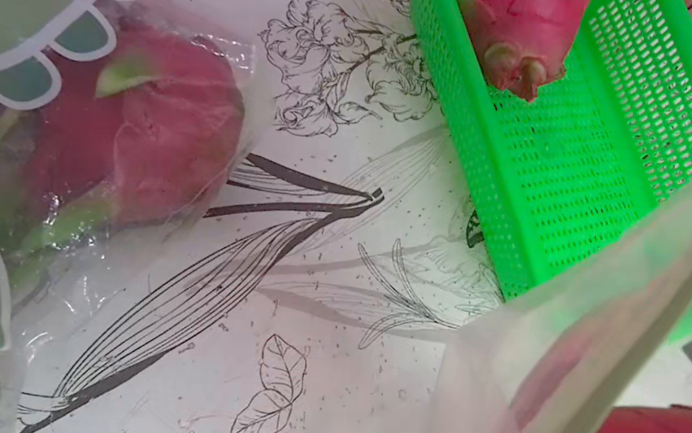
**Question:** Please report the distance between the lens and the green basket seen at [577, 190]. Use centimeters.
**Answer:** about 48.5 cm

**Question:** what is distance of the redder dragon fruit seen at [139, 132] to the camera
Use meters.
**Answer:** about 0.308 m

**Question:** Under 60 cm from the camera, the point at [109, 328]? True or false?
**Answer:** true

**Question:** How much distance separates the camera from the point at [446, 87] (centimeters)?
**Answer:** about 44.0 cm

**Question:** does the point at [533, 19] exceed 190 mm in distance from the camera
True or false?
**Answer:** true

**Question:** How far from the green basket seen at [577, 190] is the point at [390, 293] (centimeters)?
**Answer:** about 21.4 cm

